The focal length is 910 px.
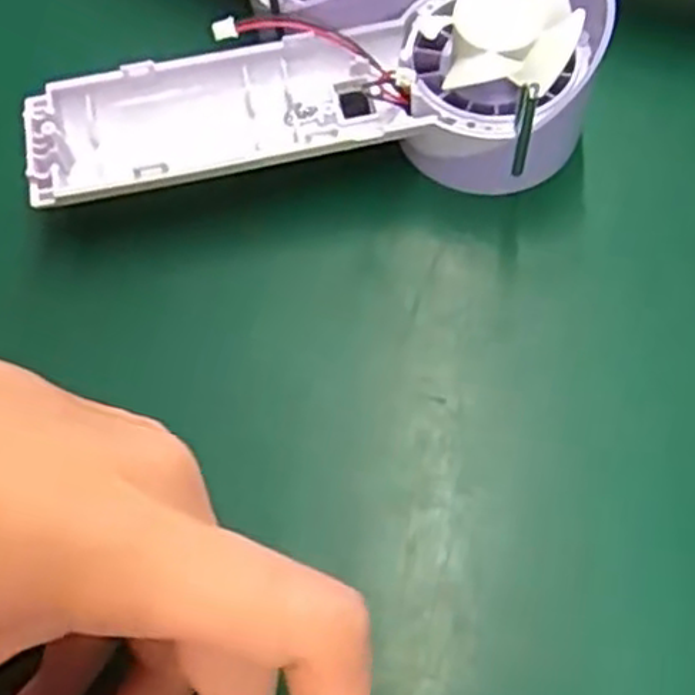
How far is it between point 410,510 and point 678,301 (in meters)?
0.224

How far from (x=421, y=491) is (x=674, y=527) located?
0.959ft

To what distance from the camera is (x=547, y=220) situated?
398 mm

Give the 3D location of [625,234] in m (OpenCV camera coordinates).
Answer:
(0.123, -0.050, 0.394)

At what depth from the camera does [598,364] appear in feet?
1.503

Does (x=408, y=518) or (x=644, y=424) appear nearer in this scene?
(x=408, y=518)

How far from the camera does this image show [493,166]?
0.278 m

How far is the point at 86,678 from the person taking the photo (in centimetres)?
22.8

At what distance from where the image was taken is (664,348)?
44.0 cm

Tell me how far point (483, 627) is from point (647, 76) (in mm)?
347

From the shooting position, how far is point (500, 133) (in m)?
0.267

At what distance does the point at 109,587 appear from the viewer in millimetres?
163

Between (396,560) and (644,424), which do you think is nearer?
(396,560)

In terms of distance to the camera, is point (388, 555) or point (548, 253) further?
point (548, 253)

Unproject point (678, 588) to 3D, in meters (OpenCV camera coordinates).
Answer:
(0.185, 0.135, 0.501)

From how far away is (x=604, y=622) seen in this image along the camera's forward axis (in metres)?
0.521

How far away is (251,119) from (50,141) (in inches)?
2.38

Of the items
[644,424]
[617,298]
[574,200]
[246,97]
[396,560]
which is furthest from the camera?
[644,424]

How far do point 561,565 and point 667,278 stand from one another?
0.195 meters

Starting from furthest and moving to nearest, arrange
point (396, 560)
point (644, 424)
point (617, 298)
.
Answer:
point (644, 424) → point (617, 298) → point (396, 560)

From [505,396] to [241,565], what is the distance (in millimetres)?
335

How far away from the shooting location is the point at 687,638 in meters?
0.504

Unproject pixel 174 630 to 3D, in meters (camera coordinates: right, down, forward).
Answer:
(-0.031, 0.051, 0.166)
